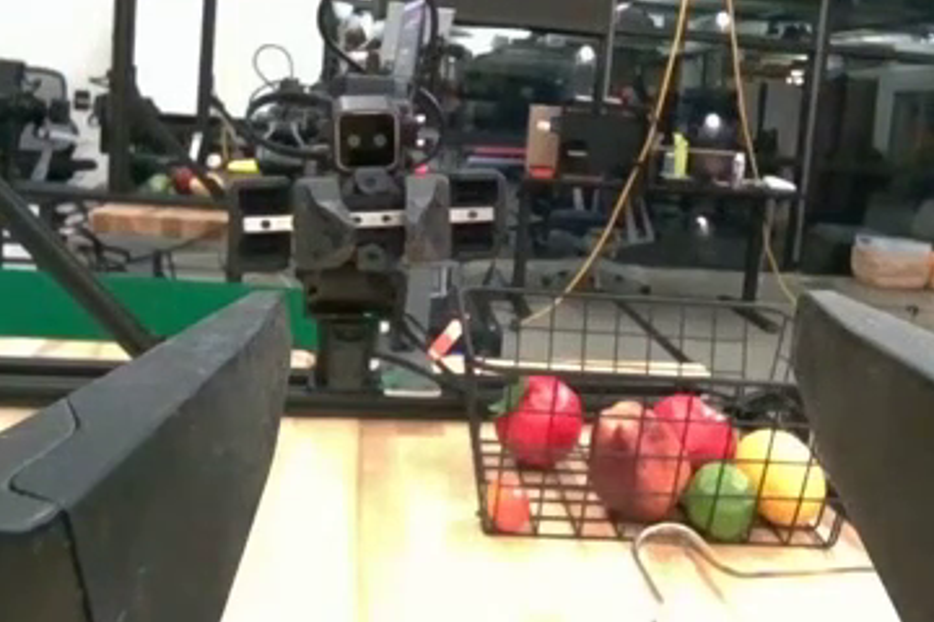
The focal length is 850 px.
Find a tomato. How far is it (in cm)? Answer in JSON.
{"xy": [543, 421], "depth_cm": 64.1}
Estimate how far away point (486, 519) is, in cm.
56.7
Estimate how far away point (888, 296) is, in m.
4.949
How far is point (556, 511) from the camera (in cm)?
59.0
